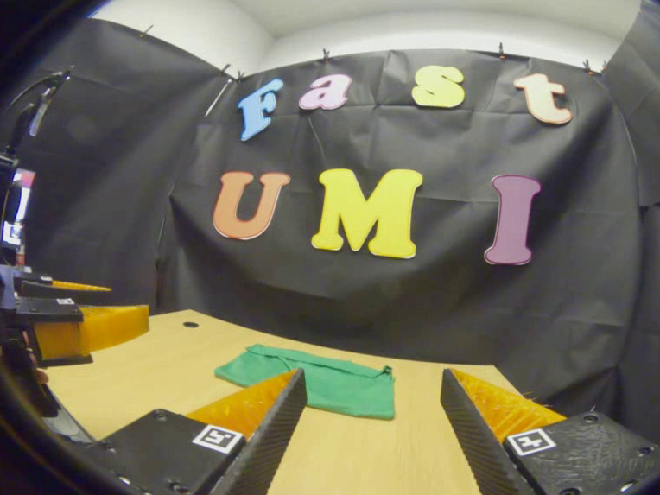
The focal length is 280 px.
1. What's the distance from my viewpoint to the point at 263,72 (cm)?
123 cm
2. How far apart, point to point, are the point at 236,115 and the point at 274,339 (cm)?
117 cm
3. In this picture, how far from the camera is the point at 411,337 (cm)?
81 cm
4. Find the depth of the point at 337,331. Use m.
0.89 m
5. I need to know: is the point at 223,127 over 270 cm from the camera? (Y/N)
N
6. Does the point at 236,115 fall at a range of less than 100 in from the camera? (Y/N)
Y
